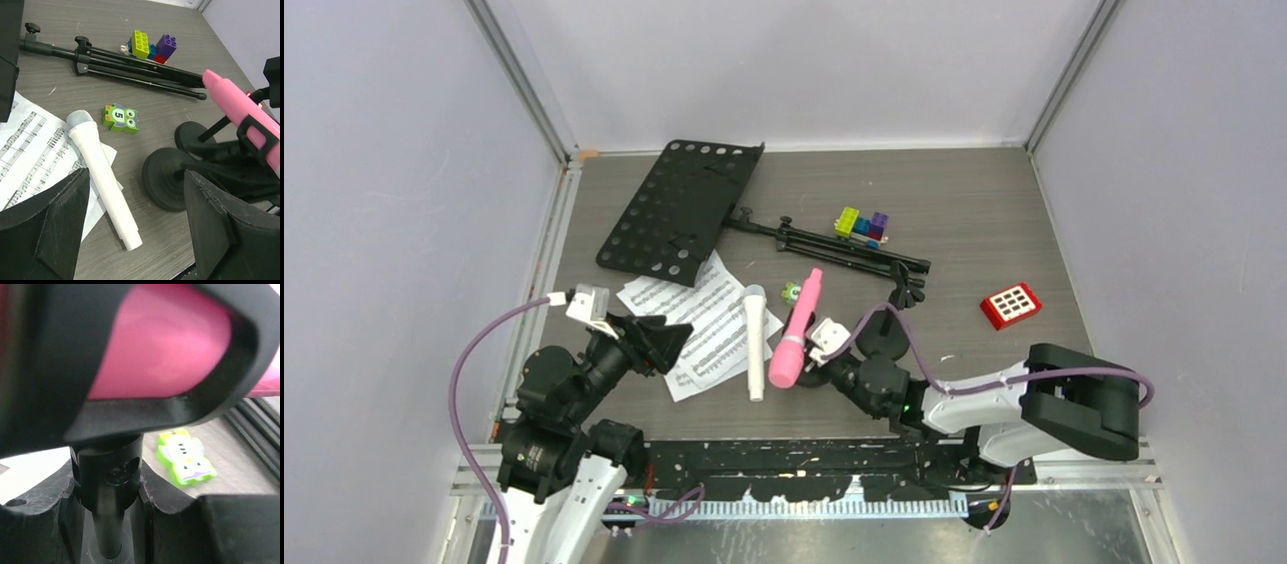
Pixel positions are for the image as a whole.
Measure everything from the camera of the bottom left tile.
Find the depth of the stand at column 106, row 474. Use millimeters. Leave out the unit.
86
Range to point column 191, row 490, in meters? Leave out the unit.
0.298
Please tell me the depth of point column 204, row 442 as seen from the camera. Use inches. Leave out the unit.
13.8
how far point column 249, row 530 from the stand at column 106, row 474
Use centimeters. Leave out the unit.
5.9
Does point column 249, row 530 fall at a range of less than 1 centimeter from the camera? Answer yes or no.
No
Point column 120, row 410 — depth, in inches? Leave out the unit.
2.5
